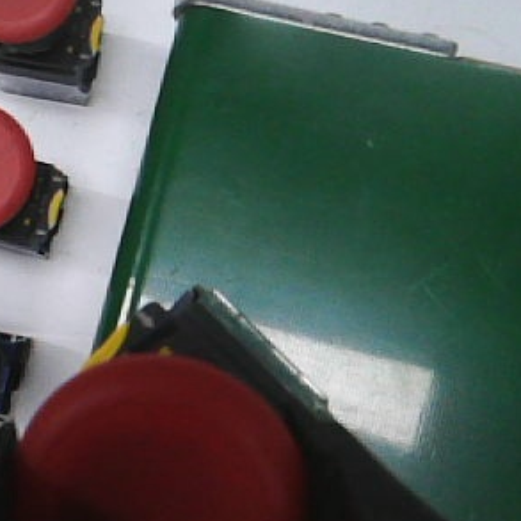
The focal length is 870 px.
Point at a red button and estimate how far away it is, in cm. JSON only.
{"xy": [162, 507], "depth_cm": 10.7}
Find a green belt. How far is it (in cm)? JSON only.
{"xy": [431, 287], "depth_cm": 24.2}
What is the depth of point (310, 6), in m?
0.324
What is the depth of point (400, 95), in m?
0.247
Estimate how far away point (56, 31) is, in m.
0.270
